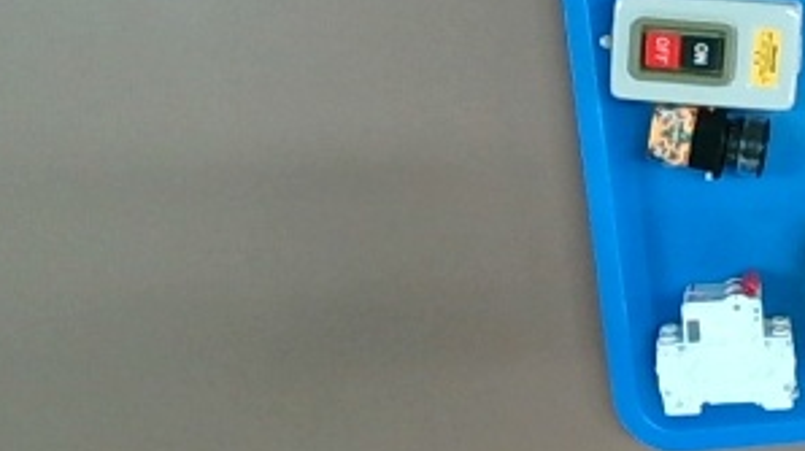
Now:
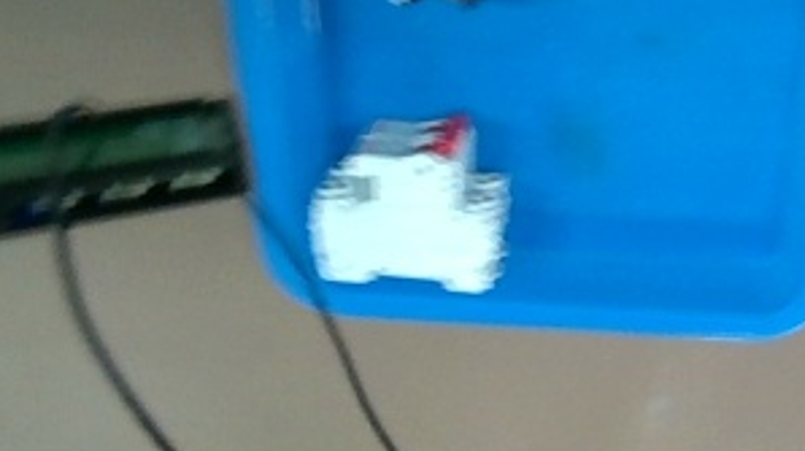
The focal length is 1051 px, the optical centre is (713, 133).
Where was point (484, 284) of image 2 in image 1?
[789, 402]
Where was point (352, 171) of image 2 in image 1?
[681, 319]
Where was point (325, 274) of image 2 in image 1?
[667, 411]
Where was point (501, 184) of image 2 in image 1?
[786, 324]
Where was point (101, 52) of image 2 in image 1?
[487, 266]
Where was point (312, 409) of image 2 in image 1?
out of view
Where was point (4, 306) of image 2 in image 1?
out of view
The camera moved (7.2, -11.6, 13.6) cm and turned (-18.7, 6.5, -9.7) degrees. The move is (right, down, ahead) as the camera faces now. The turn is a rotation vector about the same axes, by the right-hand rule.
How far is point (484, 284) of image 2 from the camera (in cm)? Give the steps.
In image 1: (789, 402)
Lens distortion: small
Without the rotation = (789, 402) rotated by (18.7, -6.5, 9.7) degrees = (652, 53)
Shift in y = 53 − 284 = -231 px
Pixels from centre = 53 − 133 = -80 px
Depth = (focal length × move down − pixels from centre × move ahead) ÷ shift = (1051 × (-11.6) − (-80) × 13.6) ÷ (-231) = (-12191.6 − (-1088)) ÷ (-231) = -11103.6 ÷ (-231) = 48.1 cm
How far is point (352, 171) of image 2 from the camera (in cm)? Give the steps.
In image 1: (681, 319)
Lens distortion: small
Without the rotation = (681, 319) rotated by (18.7, -6.5, 9.7) degrees = (559, -44)
Shift in y = -44 − 171 = -215 px
Pixels from centre = -44 − 133 = -177 px
Depth = (focal length × move down − pixels from centre × move ahead) ÷ shift = (1051 × (-11.6) − (-177) × 13.6) ÷ (-215) = (-12191.6 − (-2407.2)) ÷ (-215) = -9784.4 ÷ (-215) = 45.5 cm
